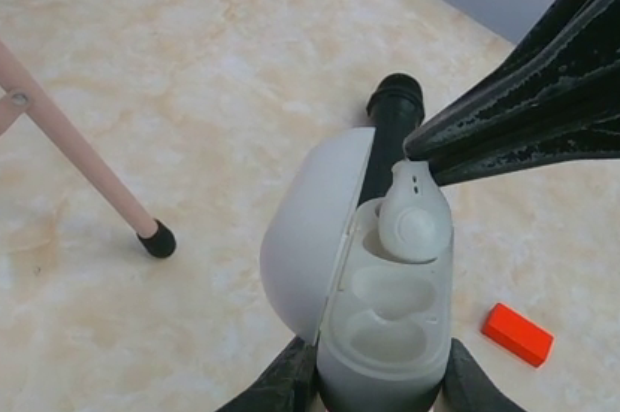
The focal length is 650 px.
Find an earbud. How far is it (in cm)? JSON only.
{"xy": [416, 223], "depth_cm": 13.3}
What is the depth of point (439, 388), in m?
0.11
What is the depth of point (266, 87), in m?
0.56
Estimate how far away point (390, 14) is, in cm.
69.8
